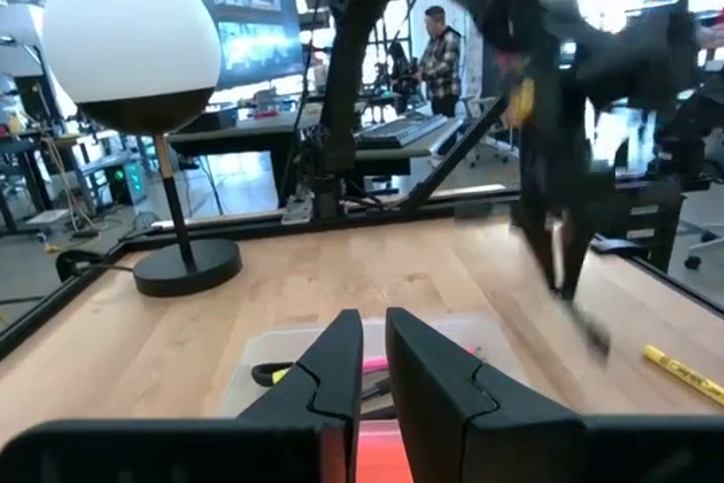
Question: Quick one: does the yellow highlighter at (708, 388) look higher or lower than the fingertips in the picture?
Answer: Lower.

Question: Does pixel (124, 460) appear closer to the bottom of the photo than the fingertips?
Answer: Yes.

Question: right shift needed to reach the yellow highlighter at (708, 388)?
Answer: Yes.

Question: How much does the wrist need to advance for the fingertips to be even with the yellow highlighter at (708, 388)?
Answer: Roughly 16.6 cm.

